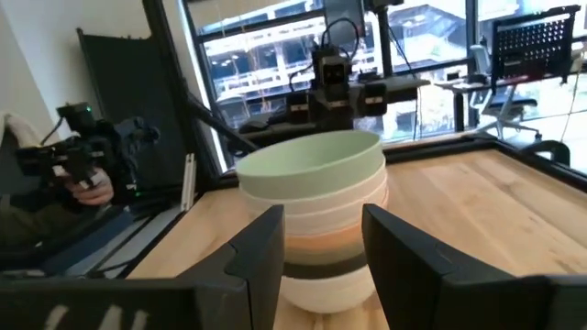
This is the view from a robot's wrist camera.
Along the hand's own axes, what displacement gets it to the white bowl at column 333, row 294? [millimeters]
Right: 22 millimeters; down: 160 millimeters; forward: 127 millimeters
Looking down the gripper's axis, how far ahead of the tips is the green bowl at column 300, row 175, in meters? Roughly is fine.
0.12 meters
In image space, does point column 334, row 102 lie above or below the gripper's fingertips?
Above
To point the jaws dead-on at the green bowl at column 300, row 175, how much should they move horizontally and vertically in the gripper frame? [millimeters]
Left: 10 millimeters; down: 35 millimeters
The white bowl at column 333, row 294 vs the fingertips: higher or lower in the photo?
Lower
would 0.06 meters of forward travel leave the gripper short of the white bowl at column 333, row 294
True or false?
True
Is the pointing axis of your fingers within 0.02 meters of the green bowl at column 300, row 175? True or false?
False
